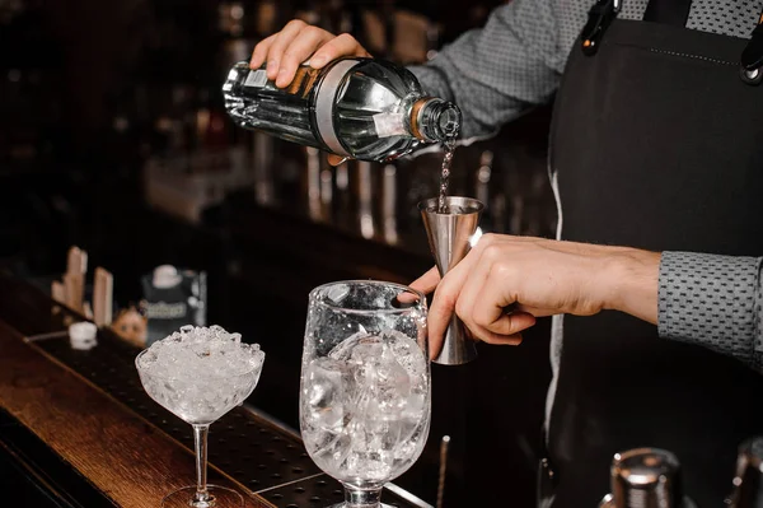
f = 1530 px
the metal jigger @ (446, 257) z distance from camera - 1.29 metres
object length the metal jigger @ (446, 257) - 0.14 metres
